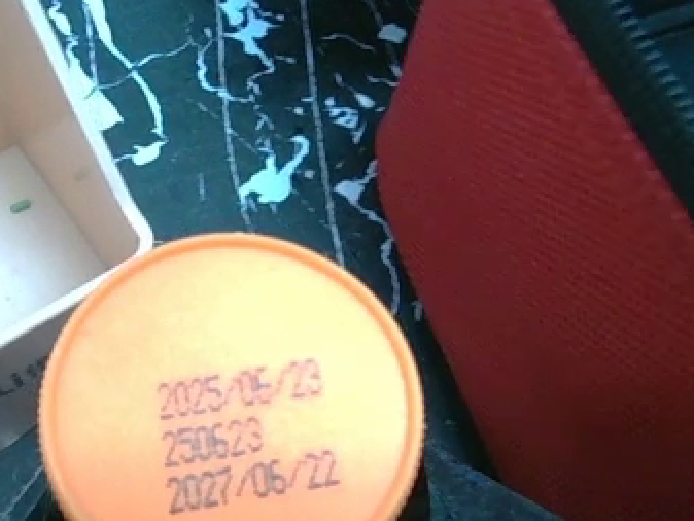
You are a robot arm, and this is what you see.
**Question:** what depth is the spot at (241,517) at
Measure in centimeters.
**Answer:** ~7.6 centimetres

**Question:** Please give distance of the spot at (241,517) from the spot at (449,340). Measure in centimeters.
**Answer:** ~9.0 centimetres

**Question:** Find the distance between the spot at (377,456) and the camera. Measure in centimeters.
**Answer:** ~8.0 centimetres

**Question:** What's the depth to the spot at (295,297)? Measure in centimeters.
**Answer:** ~8.8 centimetres

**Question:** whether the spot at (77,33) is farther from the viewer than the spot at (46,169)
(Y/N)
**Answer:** Y

